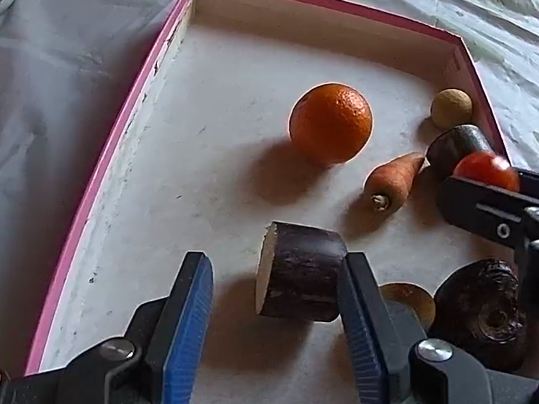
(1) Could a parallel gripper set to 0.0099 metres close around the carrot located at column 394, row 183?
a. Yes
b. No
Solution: b
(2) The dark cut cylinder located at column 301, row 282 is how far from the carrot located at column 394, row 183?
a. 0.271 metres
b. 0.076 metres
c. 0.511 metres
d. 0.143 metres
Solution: b
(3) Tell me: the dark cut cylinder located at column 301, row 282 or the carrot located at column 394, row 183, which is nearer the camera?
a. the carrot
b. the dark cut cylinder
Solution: b
